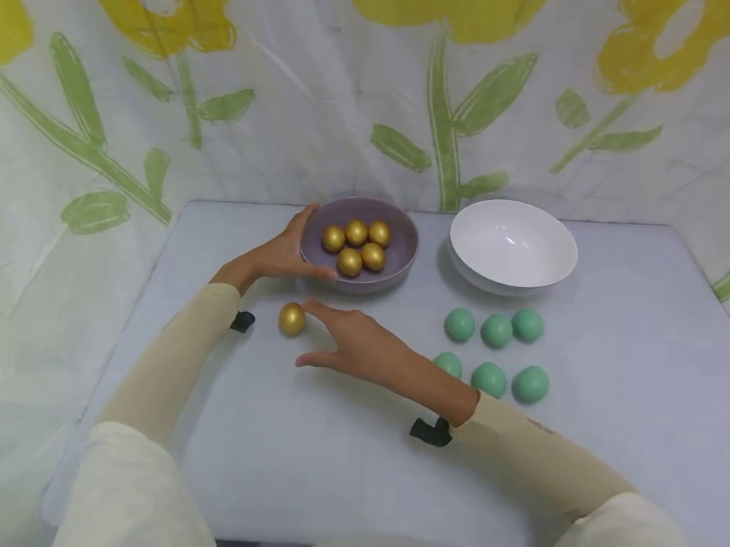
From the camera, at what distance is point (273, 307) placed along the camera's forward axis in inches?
23.62

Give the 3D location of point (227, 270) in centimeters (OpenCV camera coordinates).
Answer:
(-19.4, -0.5, 50.2)

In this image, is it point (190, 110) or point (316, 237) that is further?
point (316, 237)

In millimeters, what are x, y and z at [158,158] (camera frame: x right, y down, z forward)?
(-358, -221, 612)

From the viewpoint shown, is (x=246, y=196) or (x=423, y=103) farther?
(x=246, y=196)

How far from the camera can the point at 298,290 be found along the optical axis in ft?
2.03

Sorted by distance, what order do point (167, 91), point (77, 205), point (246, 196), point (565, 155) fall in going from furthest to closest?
1. point (246, 196)
2. point (565, 155)
3. point (167, 91)
4. point (77, 205)

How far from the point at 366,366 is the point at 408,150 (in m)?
0.39

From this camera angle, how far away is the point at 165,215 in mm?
657

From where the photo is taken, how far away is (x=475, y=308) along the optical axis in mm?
621

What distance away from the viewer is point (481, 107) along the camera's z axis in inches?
20.22

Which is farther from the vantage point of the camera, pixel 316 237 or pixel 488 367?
pixel 316 237

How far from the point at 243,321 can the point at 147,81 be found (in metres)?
0.40

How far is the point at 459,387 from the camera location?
0.40 meters

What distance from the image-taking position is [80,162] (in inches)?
17.82

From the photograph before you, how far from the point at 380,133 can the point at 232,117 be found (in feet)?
0.76

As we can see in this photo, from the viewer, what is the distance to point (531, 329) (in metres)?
0.57

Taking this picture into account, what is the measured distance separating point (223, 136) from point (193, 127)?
46 mm

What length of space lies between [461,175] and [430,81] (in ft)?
0.65

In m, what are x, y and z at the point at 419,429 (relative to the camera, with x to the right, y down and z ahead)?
(0.067, 0.215, 0.449)

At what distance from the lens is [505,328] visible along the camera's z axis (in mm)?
573

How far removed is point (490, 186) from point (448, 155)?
0.11 metres

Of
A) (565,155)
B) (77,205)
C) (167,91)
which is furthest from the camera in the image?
(565,155)
